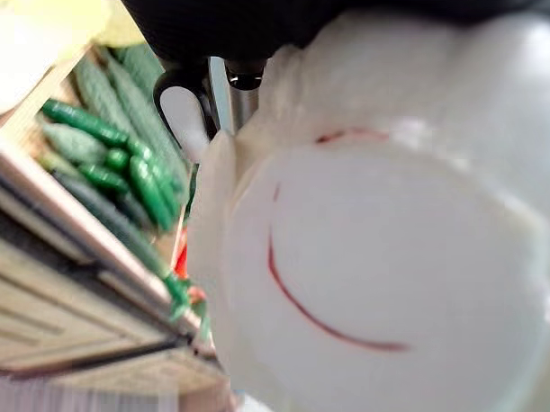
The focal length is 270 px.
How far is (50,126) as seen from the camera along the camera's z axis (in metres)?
0.36

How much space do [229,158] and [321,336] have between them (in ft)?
0.16

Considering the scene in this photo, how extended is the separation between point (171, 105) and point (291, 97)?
0.04 m

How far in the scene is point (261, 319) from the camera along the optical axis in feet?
0.22

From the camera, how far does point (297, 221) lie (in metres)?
0.06

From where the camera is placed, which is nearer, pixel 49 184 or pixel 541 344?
pixel 541 344

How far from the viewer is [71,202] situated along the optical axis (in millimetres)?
301

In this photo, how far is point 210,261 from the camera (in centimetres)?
7.7

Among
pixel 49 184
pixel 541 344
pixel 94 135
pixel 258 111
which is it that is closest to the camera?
pixel 541 344

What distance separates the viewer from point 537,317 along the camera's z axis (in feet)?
0.15

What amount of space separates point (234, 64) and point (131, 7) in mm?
26

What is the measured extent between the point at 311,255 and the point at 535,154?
0.05m

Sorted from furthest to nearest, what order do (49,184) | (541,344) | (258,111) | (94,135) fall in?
(94,135) → (49,184) → (258,111) → (541,344)

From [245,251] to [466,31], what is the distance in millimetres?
63

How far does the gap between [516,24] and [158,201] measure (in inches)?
19.26

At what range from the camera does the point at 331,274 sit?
2.36 inches

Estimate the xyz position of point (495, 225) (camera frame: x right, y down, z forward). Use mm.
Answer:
(41, 4, 49)

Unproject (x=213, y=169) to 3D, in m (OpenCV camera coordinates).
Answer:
(-0.016, -0.010, 0.072)

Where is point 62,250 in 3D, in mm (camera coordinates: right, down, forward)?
(-252, 53, 329)

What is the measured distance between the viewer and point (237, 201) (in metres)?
0.07

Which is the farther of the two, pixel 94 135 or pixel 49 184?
pixel 94 135

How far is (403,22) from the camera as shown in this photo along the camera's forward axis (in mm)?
50

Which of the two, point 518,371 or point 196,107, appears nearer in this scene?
point 518,371
